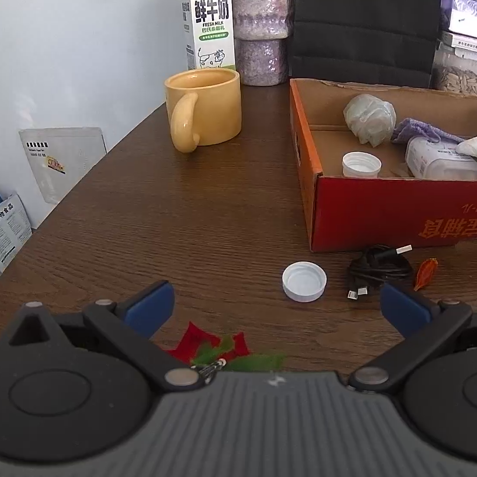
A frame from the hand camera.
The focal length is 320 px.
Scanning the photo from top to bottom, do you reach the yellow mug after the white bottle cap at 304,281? no
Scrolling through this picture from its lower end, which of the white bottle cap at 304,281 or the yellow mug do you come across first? the white bottle cap
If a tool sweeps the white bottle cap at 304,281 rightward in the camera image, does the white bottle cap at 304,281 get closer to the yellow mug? no
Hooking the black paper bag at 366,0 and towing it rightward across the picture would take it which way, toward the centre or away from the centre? away from the centre
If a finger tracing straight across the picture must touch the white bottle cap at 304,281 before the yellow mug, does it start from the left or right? right
